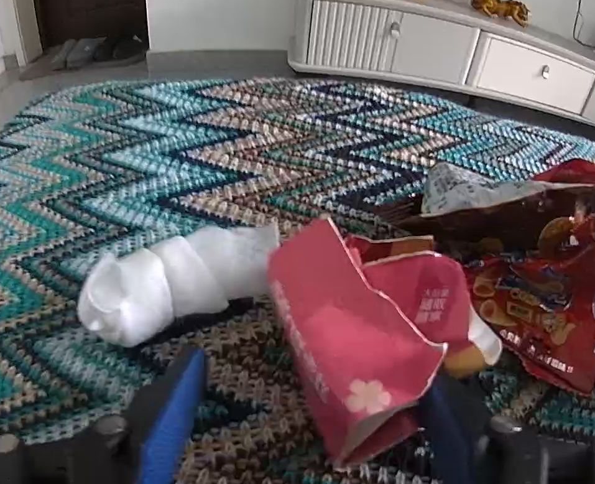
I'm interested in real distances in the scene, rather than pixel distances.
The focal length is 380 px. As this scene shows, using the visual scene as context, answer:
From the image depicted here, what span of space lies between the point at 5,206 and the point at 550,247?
0.284 m

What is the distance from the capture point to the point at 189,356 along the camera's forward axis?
107 mm

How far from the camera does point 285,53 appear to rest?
4.608 feet

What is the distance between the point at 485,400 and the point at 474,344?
0.102 ft

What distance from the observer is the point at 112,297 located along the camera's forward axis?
114mm

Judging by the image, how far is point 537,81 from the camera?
3.887ft

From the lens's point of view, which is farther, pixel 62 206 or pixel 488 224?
pixel 62 206

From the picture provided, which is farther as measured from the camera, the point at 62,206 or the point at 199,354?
the point at 62,206

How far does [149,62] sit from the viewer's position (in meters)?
1.419

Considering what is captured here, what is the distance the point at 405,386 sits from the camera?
8.8 cm

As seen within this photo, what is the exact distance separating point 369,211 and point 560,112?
1.614 m

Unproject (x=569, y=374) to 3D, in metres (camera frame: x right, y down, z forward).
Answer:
(0.110, 0.053, 0.120)

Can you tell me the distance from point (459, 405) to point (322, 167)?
15.8 centimetres

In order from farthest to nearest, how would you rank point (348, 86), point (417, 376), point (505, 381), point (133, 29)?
1. point (133, 29)
2. point (348, 86)
3. point (505, 381)
4. point (417, 376)

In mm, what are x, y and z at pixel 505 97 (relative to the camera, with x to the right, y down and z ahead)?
(808, -566, 1257)

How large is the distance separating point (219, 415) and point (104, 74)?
5.690ft

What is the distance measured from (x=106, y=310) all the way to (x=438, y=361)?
0.102m

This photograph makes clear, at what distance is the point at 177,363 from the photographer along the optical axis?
0.340 ft

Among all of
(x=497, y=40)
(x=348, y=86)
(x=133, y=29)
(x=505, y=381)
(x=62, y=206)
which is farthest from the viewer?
(x=133, y=29)

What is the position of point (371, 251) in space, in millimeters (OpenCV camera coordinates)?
(28, 4, 145)

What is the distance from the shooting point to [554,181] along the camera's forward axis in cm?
15.5

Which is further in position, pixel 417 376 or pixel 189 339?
pixel 189 339

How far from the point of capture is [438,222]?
151mm
